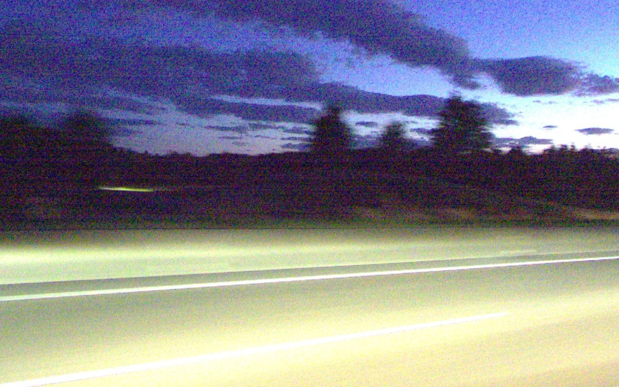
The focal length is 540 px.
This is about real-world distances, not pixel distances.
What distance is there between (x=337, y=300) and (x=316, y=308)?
2.62 feet

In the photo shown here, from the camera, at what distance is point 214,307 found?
7042 mm

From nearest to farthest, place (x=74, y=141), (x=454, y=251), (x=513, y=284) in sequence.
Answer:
(x=513, y=284), (x=454, y=251), (x=74, y=141)

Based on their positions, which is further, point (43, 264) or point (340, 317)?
point (43, 264)

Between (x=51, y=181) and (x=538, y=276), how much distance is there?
4079 centimetres

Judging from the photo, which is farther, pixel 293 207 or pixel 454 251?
pixel 293 207

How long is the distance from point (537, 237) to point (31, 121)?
41704 millimetres

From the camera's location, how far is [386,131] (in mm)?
59619

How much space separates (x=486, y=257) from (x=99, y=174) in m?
45.6

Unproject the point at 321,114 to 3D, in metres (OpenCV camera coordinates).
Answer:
(1.02, -7.57, 54.02)

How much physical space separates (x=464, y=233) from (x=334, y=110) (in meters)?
38.8

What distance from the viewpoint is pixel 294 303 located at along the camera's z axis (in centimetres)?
763

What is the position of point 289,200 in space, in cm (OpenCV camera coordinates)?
(-163, 52, 4139)

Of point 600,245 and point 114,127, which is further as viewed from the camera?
point 114,127

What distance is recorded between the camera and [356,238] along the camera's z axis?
503 inches

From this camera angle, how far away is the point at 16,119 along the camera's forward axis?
43.9 m

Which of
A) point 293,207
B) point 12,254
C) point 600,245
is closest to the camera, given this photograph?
point 12,254

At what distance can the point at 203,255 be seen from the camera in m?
10.2

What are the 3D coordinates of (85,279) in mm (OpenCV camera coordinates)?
(-3797, 1399, 8641)

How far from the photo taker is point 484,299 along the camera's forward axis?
8676mm

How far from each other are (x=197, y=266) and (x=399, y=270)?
170 inches

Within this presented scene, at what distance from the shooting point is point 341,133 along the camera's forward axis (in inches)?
2099

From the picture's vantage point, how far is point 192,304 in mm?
7163
